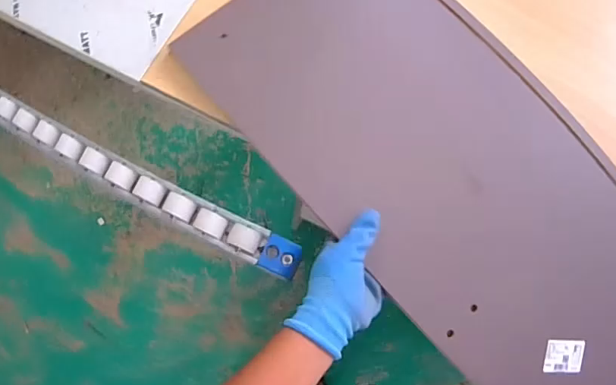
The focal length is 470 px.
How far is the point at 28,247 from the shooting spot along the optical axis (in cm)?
140.0

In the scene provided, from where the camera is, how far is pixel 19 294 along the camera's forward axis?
1351 mm

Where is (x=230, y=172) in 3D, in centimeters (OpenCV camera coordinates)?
(-24.6, -6.1, 146.8)

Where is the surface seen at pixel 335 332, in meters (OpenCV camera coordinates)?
(0.028, 0.137, 0.441)

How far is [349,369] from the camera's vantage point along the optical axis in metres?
1.39

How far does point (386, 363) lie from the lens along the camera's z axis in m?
1.39

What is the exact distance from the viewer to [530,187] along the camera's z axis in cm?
50.7

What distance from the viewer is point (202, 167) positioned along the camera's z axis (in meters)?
1.46

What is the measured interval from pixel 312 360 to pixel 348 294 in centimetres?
7.5

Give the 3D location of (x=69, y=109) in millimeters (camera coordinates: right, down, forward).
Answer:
(-862, -281, 1505)

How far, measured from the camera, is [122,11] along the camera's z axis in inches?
22.63

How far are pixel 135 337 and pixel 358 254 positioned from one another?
3.766ft

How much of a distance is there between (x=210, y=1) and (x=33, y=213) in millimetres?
1226

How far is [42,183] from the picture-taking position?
1.43 metres

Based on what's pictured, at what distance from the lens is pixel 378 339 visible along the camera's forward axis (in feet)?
4.64

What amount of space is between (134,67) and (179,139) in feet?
3.13
